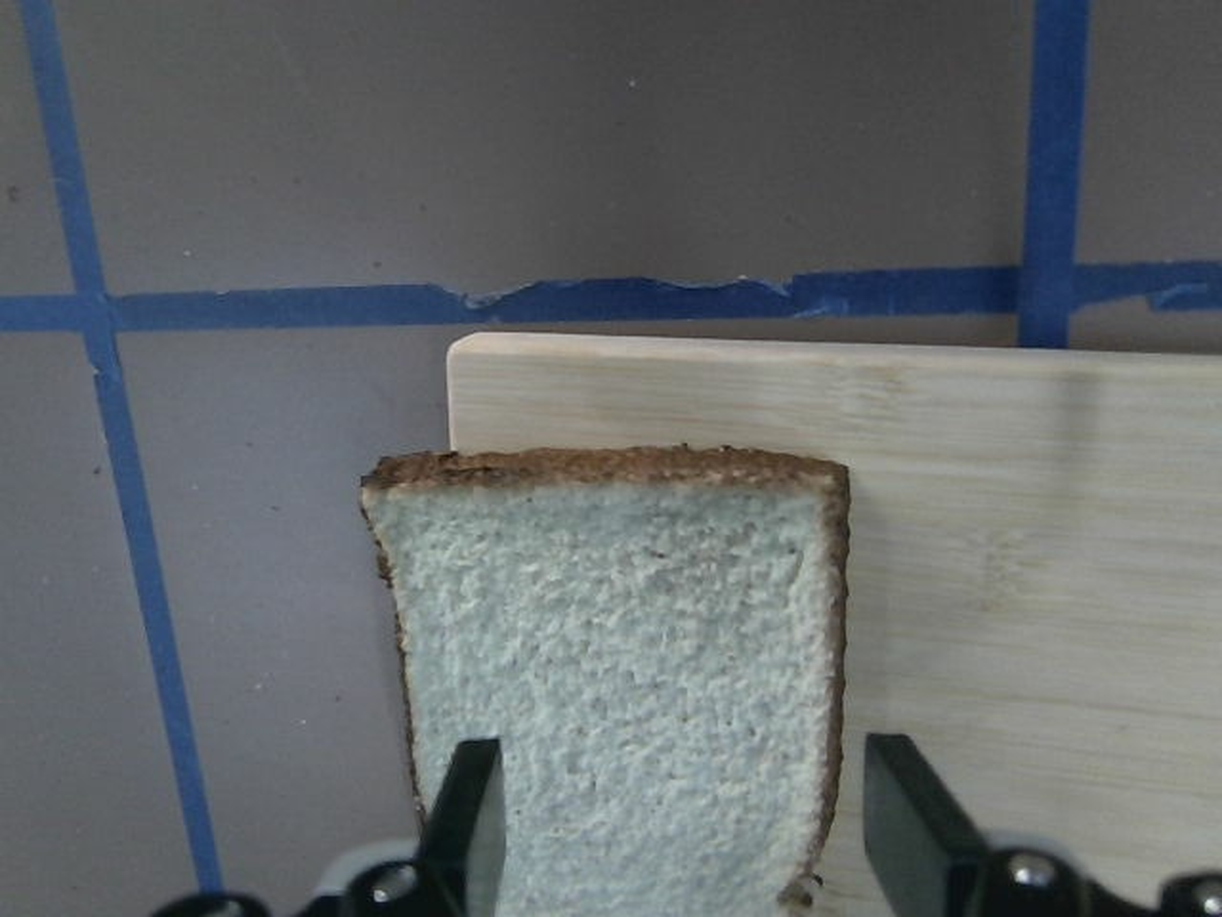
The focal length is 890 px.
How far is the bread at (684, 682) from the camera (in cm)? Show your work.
Actual size ≈ 9.9 cm
Edge pixels: (405, 682), (842, 682)
Apparent size = 842 - 405 = 437 px
Depth = focal length * actual size / apparent size = 890 * 9.9 / 437 = 20.2 cm
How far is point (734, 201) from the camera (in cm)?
19.7
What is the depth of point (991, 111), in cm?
18.1
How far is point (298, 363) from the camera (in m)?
0.232
